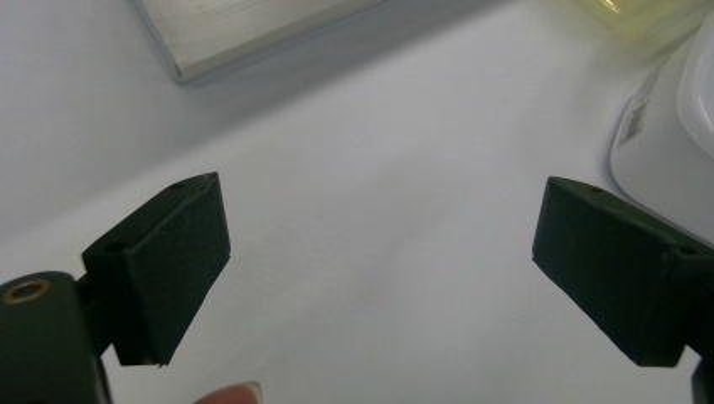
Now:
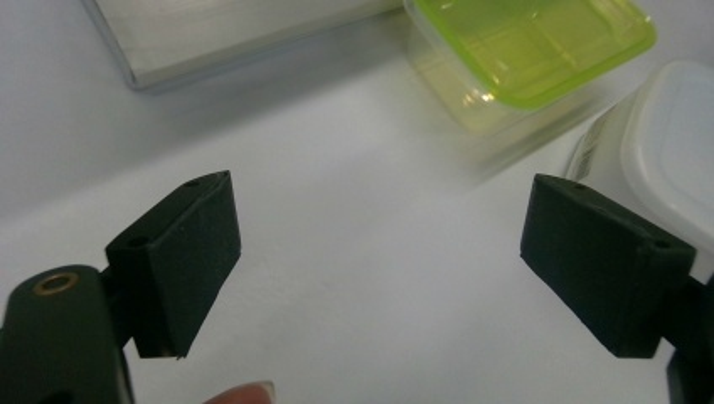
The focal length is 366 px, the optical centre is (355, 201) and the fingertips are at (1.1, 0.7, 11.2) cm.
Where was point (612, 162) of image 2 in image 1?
[667, 114]
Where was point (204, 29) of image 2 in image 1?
[241, 20]
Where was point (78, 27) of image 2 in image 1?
[128, 32]
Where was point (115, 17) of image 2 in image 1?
[159, 18]
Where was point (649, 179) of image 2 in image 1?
[712, 128]
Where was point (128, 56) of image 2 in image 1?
[173, 52]
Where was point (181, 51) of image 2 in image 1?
[220, 43]
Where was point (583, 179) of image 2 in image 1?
[634, 136]
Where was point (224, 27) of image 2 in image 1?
[260, 17]
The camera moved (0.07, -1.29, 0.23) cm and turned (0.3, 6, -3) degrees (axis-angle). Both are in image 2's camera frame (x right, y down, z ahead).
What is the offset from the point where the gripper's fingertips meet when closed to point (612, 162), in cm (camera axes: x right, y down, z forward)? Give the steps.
Match in image 1: (667, 114)
Lens distortion: small
Without the rotation = (667, 114) rotated by (-0.3, -6, 3) degrees = (609, 137)
Shift in y = 137 - 162 = -25 px
Pixels from centre = 137 - 201 = -64 px
Depth = (focal length × move down - pixels from centre × move ahead) / shift = (366 × (-1.29) - (-64) × 0.23) / (-25) = (-472.14 - (-14.72)) / (-25) = -457.42 / (-25) = 18.3 cm
Right of the camera ≈ 13.0 cm
Down from the camera ≈ -2.0 cm
From the fingertips = (right, down, depth) - fingertips = (13.0, -2.0, 18.3) - (1.1, 0.7, 11.2) = (11.9, -2.7, 7.1) cm
Would closing now pinch that exact spot? no
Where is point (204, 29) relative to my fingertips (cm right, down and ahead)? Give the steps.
Match in image 1: (241, 20)
Lens distortion: small
Without the rotation = (241, 20) rotated by (-0.3, -6, 3) degrees = (208, 9)
Shift in y = 9 - 29 = -20 px
Pixels from centre = 9 - 201 = -192 px
Depth = (focal length × move down - pixels from centre × move ahead) / shift = (366 × (-1.29) - (-192) × 0.23) / (-20) = (-472.14 - (-44.16)) / (-20) = -427.98 / (-20) = 21.4 cm
Right of the camera ≈ -8.9 cm
Down from the camera ≈ -10.2 cm
From the fingertips = (right, down, depth) - fingertips = (-8.9, -10.2, 21.4) - (1.1, 0.7, 11.2) = (-10.0, -10.9, 10.2) cm
Would closing now pinch that exact spot? no
